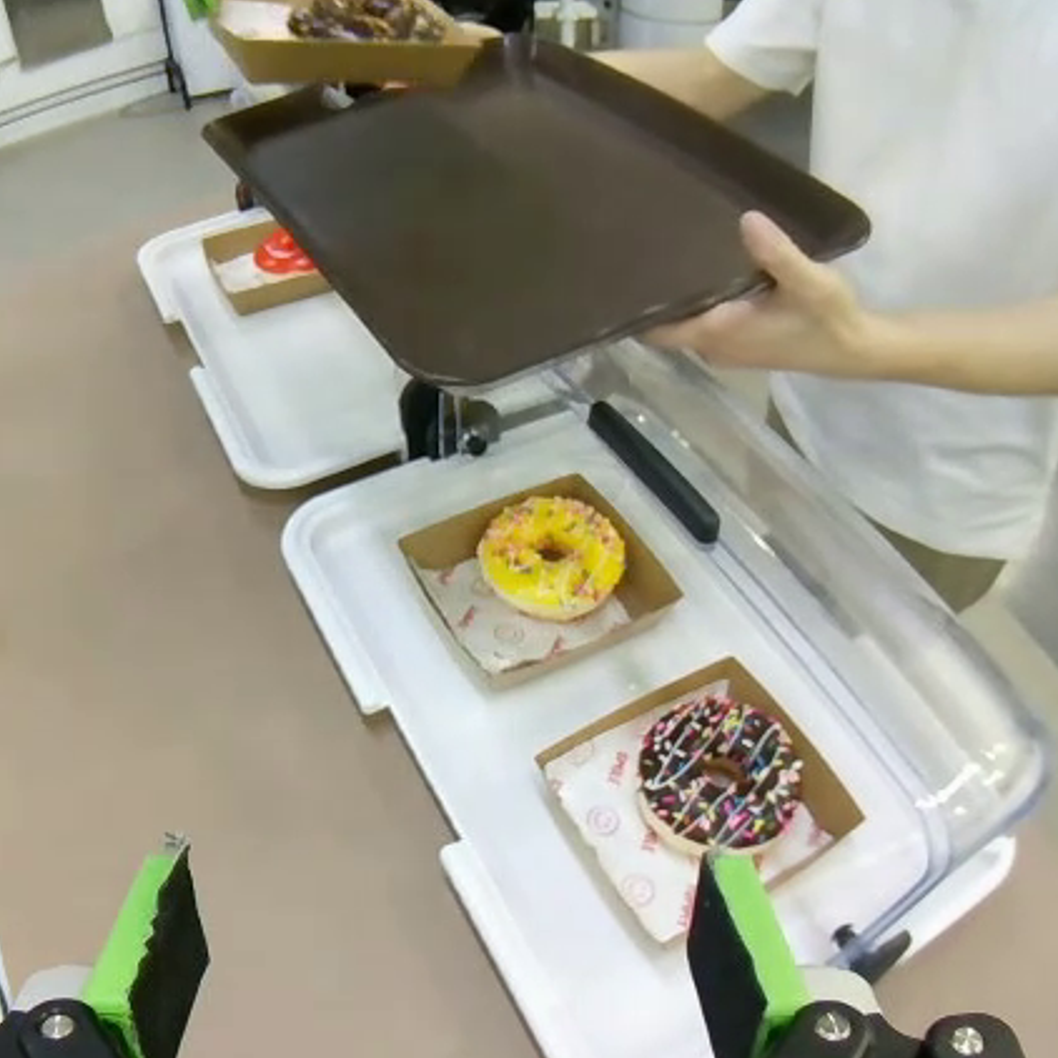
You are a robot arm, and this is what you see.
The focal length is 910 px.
**Getting the sprinkled donut at [720, 770] to the brown paper box at [439, 545] means moving it which way on screen, right or left?**
left

**Which way, left or right, should the sprinkled donut at [720, 770] be dragged across the image to reach the yellow donut at [552, 552]?**
left

**The white tray at [602, 996] is fixed in place; which horizontal direction should the brown paper box at [439, 545] be shifted to reach it?**
right

**On the screen, to get to the yellow donut at [552, 552], which vertical direction does the white tray at [602, 996] need to take?**
up

